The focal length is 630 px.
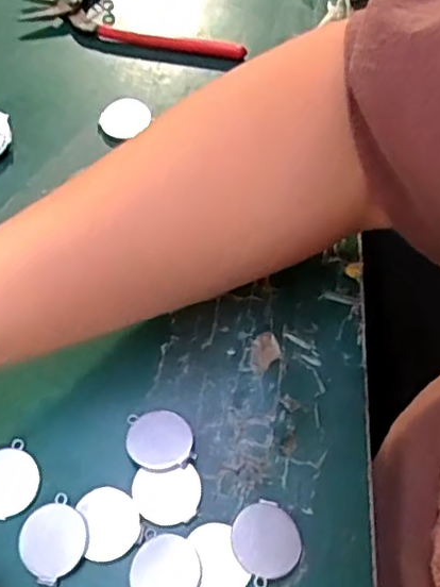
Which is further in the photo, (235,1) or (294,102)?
(235,1)

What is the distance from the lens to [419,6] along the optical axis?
23.5 centimetres

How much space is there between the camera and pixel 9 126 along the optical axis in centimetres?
37.6

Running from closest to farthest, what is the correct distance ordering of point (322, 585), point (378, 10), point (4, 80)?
point (378, 10) < point (322, 585) < point (4, 80)

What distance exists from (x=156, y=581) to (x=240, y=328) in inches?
4.83

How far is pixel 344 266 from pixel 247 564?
0.16 metres

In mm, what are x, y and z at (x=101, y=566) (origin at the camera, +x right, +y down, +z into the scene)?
(-49, 112, 254)

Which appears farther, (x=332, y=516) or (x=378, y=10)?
(x=332, y=516)

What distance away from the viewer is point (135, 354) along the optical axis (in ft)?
1.01

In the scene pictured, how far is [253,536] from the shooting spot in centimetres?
25.8

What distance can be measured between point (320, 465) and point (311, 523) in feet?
0.09

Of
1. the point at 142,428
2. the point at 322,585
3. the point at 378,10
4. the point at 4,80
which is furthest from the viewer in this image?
the point at 4,80

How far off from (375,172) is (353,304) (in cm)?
8.6

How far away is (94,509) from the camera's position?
0.863 ft

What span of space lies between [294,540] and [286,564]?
10 mm

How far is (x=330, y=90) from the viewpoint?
24.7 cm

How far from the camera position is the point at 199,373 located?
0.30 meters

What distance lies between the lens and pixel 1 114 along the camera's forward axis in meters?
0.38

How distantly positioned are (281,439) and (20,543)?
0.397 ft

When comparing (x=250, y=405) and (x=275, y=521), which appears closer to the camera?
(x=275, y=521)

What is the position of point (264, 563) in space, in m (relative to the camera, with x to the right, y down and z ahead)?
(0.018, 0.109, 0.254)

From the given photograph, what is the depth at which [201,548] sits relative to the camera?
258 mm

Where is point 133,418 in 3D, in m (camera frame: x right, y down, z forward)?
(-0.040, 0.058, 0.287)
